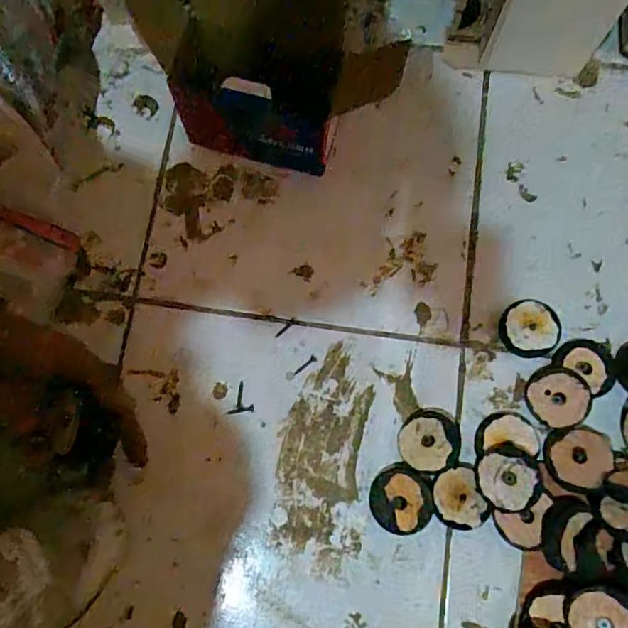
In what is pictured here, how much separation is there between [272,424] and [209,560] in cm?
12.1

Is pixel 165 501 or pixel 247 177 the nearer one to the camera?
pixel 165 501

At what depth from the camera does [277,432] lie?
1.566ft

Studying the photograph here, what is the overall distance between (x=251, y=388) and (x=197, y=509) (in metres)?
0.11

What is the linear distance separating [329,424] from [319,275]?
0.440ft

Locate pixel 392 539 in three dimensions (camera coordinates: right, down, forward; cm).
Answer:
(6.4, 18.5, 45.0)

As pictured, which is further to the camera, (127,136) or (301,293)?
(127,136)

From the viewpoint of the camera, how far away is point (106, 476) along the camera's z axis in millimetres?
425

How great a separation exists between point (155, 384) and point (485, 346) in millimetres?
296

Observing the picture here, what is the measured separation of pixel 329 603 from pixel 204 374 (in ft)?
0.71

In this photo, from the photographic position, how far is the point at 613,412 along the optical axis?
46.0 cm

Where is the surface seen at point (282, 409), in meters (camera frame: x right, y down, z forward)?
(-0.028, 0.084, 0.481)

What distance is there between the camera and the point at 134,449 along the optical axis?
431 millimetres

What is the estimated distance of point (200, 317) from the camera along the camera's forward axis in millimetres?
500

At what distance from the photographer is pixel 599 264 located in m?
0.50

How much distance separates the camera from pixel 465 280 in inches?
19.85

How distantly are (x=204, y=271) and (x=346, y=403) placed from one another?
18.1 centimetres

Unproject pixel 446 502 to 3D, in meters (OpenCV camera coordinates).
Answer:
(0.108, 0.154, 0.449)

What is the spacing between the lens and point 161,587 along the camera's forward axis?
0.45 meters

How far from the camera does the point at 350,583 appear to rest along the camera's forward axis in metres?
0.45
